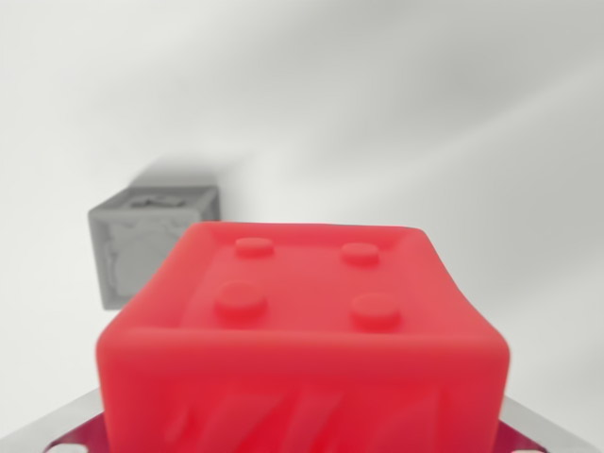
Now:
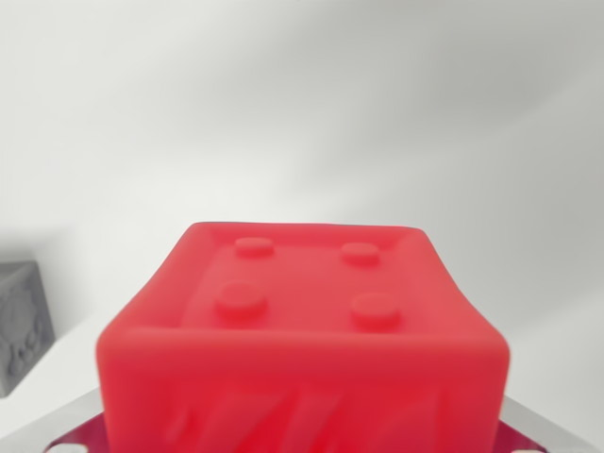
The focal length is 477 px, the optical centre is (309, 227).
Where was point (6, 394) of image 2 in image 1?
hidden
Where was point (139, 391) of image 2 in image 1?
on the gripper
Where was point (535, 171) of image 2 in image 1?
out of view
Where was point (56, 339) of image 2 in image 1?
hidden
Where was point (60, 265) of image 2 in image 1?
[239, 192]
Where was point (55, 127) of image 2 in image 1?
[255, 54]
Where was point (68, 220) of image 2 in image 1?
[253, 147]
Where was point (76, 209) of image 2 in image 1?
[263, 137]
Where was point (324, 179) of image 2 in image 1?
[504, 116]
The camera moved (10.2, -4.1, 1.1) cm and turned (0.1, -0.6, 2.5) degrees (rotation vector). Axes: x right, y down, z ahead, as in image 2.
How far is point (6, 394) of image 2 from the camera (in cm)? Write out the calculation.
In image 1: hidden, so can't triangulate
Depth by eye ~ 24.1 cm
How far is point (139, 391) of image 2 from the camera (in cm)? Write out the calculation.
In image 1: it moves with the camera, so can't triangulate
Depth by eye ~ 6.7 cm
